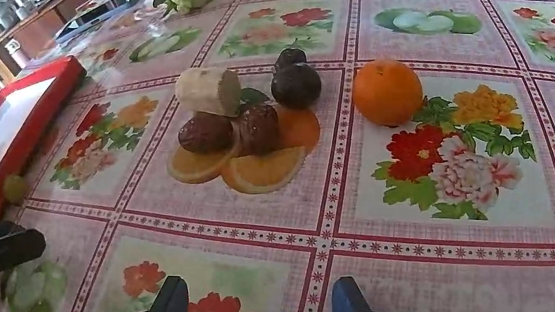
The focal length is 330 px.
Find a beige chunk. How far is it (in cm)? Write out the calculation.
Location: (211, 90)
Endpoints: (204, 112), (211, 67)
Apparent span = sqrt((211 - 204)^2 + (112 - 67)^2) = 46 px
Real span: about 2.7 cm
Depth = focal length * real span / apparent span = 330 * 2.7 / 46 = 19.4 cm
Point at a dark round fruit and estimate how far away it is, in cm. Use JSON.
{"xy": [296, 86], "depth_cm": 17.5}
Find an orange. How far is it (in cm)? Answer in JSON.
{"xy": [386, 90], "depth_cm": 14.3}
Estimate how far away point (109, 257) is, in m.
0.171
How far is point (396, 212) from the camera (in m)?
0.136
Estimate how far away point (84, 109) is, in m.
0.280
